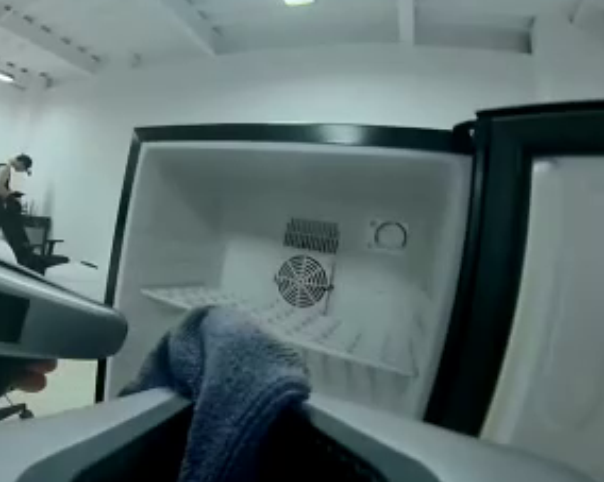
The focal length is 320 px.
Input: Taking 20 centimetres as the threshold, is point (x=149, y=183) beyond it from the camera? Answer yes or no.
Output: Yes.
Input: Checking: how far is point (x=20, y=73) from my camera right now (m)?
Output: About 2.991 metres.
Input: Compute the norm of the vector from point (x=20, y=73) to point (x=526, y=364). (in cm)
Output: Somewhere around 534.2 centimetres.
